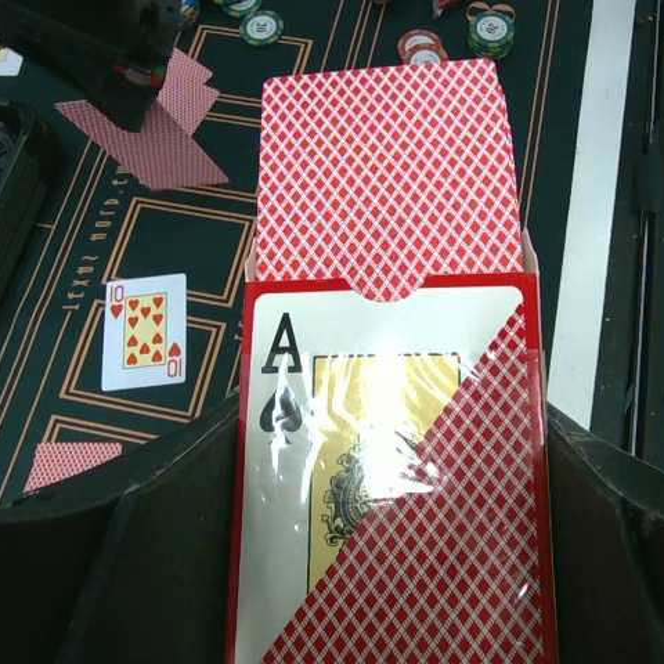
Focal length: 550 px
I'm wondering whether the red-backed card is less wide than 1.1 inches. Write 1 for yes and 0 for no.

0

Find which of the red-backed card and the red card box lies farther from the camera. Reply in plain English.

Between the red-backed card and the red card box, the object deeper in the scene is the red-backed card.

